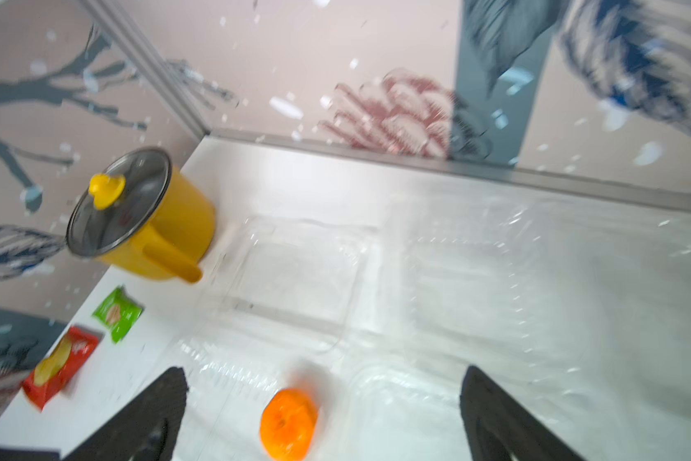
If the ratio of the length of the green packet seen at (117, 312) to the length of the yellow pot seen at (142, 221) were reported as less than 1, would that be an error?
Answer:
no
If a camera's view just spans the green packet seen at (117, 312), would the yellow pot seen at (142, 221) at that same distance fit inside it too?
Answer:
no
